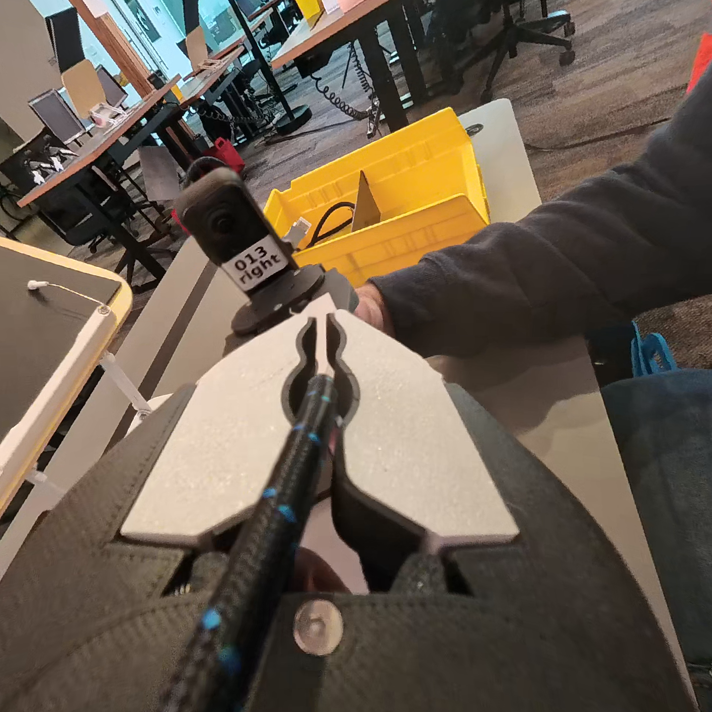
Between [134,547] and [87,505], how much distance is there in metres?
0.013

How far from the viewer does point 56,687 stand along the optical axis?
0.138ft

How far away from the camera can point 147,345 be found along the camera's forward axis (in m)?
0.715

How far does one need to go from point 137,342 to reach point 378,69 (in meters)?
1.573

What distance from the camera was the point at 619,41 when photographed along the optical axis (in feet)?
6.683

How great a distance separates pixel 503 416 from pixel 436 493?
30.0 cm

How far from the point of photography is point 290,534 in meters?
0.064

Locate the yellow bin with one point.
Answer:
(412,249)

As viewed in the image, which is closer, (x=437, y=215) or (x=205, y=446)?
(x=205, y=446)

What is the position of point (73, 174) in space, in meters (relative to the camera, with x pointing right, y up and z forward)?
(-1.580, 1.017, 2.084)

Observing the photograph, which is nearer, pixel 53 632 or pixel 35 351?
pixel 53 632

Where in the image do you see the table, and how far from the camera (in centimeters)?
(531, 393), 35.1 centimeters

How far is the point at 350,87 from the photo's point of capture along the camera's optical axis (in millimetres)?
3608

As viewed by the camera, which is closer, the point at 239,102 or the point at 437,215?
the point at 437,215

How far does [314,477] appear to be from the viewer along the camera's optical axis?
7.5 cm

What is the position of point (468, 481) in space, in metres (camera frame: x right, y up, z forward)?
(0.020, -0.022, 0.074)

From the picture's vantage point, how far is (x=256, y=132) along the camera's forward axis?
4.160 meters

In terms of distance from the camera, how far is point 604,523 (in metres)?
0.276

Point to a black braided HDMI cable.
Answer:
(283, 507)
